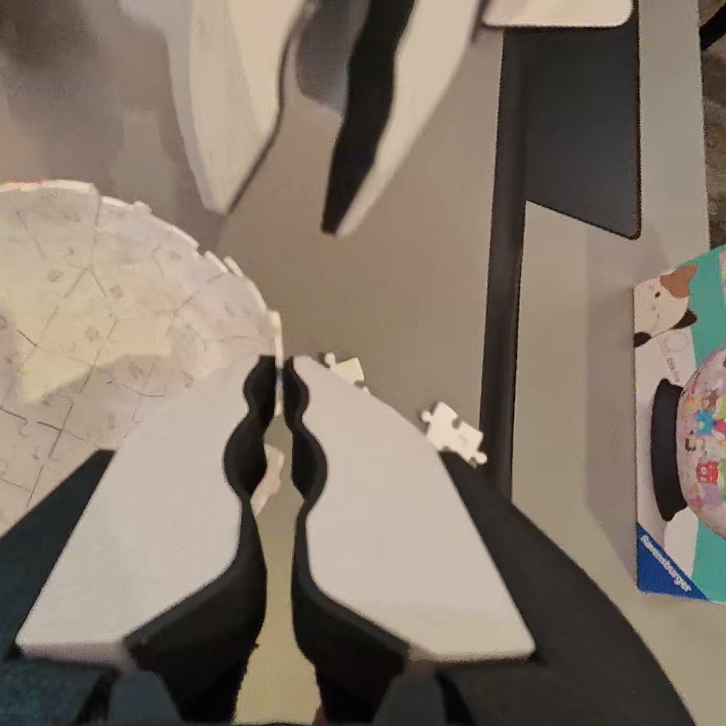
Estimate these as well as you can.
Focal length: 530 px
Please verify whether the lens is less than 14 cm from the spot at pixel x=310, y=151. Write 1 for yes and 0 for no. 0
